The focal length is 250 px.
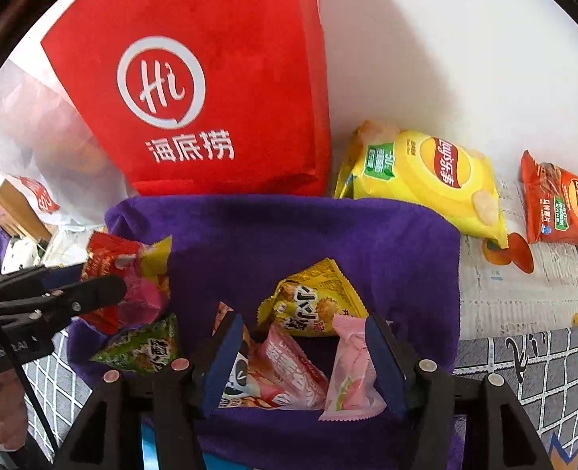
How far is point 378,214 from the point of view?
0.196m

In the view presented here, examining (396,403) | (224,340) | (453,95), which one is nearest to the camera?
(396,403)

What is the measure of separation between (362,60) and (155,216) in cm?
27.5

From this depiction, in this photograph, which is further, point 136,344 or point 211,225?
point 211,225

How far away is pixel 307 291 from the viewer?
14.0 cm

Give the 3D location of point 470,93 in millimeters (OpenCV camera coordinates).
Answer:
(196, -163, 184)

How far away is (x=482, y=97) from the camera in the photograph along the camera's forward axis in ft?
0.596

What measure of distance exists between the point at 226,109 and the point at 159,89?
0.059 meters

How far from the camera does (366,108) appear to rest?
9.51 inches

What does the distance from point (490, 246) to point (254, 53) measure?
27.2cm

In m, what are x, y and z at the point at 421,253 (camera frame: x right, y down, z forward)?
(0.103, 0.013, 0.173)

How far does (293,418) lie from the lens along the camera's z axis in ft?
0.461

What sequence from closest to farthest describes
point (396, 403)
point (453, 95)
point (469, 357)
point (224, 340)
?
point (396, 403), point (224, 340), point (469, 357), point (453, 95)

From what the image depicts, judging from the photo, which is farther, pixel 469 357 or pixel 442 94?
pixel 442 94

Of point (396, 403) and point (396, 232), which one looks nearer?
point (396, 403)

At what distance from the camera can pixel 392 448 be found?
0.361 feet

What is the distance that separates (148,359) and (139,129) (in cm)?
19.1

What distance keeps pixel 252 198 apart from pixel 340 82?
6.10 inches

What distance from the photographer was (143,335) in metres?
0.148

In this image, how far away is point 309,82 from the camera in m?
0.127

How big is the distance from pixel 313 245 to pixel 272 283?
0.160ft

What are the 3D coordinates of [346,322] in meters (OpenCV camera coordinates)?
(0.036, 0.054, 0.144)

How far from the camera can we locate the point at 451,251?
16.0 centimetres
